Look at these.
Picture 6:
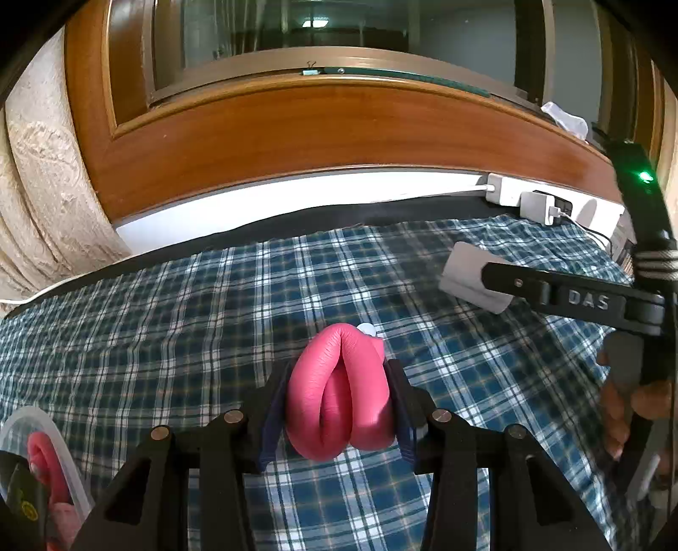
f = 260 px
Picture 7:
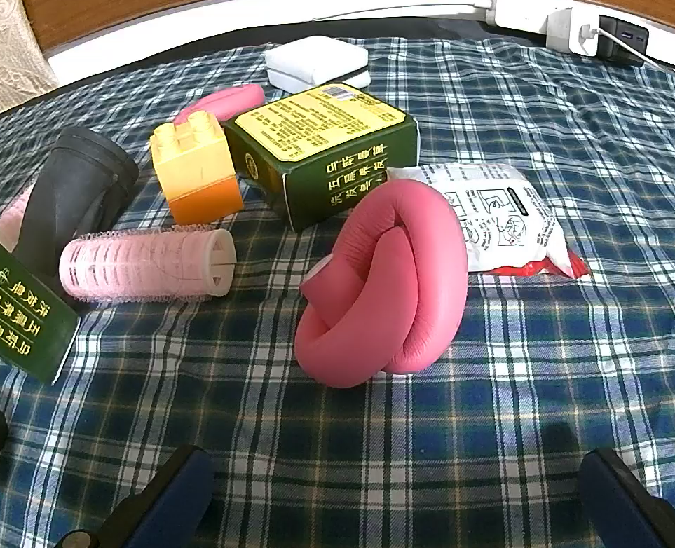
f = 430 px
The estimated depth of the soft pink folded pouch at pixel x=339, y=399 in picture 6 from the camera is 98 millimetres.
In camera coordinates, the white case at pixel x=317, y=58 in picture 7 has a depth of 251 millimetres.
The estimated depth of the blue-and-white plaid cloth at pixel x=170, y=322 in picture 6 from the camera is 183 millimetres.
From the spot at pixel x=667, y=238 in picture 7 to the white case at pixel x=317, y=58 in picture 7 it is 224 millimetres.
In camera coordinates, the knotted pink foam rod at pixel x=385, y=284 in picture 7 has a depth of 114 millimetres.
